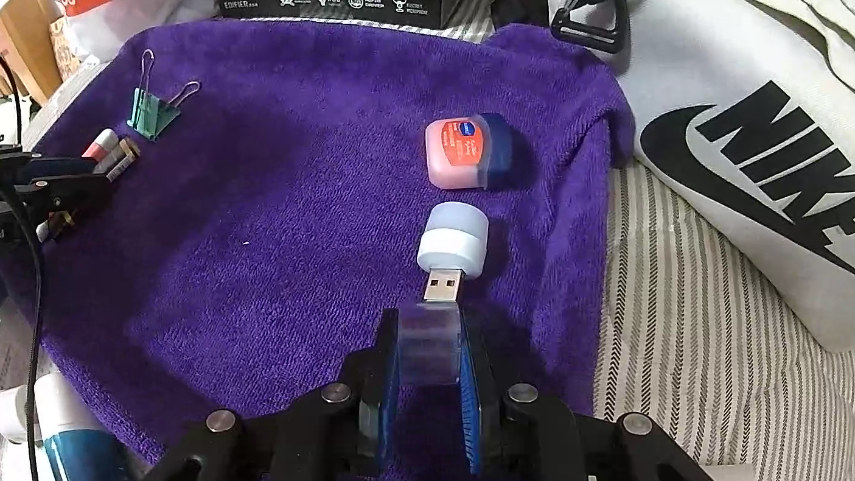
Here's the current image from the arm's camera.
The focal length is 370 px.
In this shot, the vertical image direction of the pink balm jar with respect to the white Nike bag located at (726, 55) is down.
From the camera's view, relative to the white Nike bag located at (726, 55), the small white USB light is on the left.
If the white Nike bag located at (726, 55) were picked up and set down at the pink balm jar, it would have traveled across the image to the left.
Sliding the pink balm jar over to the small white USB light would move it in the image in this vertical direction: down.
